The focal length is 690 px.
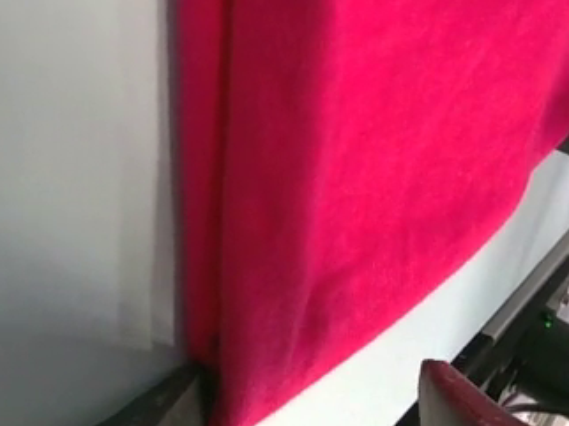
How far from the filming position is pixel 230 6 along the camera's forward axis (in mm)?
99

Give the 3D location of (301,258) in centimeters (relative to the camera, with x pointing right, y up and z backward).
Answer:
(0.3, -0.9, -13.0)

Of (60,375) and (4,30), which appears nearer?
(4,30)

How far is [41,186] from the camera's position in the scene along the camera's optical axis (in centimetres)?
9.1

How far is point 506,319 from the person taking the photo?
45.3 cm

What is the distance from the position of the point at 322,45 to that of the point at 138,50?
0.084ft

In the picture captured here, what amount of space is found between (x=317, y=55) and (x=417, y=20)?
4.4cm

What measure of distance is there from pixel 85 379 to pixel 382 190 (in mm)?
79

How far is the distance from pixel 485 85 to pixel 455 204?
35 millimetres

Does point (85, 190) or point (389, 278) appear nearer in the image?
point (85, 190)

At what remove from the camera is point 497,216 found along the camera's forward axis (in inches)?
9.04

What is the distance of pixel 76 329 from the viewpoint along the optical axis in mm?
108

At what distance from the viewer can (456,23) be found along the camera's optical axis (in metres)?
0.15

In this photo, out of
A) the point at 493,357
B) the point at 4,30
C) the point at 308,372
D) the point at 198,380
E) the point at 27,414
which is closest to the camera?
the point at 4,30

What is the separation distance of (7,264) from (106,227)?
0.02m

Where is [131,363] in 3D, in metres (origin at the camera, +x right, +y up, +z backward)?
(-0.028, -0.027, -0.124)

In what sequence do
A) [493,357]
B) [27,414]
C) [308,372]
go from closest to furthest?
1. [27,414]
2. [308,372]
3. [493,357]

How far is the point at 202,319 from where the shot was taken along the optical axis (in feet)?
0.44

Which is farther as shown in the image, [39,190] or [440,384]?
[440,384]

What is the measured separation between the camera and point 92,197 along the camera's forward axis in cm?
10.0

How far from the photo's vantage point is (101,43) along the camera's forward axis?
0.09 metres

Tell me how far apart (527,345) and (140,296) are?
0.42 m

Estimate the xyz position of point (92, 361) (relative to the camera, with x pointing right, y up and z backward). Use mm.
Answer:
(-32, -25, -115)
